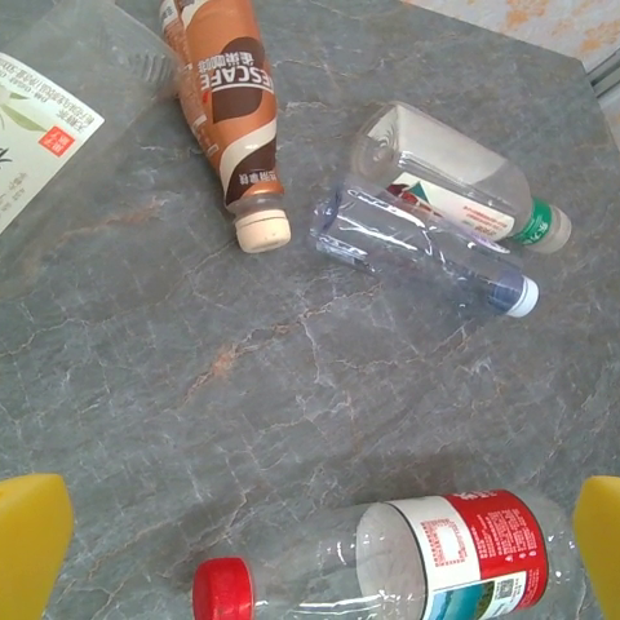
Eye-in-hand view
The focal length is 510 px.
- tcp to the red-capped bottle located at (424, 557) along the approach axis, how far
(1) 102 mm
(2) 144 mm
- 1
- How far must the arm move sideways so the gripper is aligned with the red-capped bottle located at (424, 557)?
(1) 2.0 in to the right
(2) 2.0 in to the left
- 1
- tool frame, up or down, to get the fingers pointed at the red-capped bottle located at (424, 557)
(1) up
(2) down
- 2
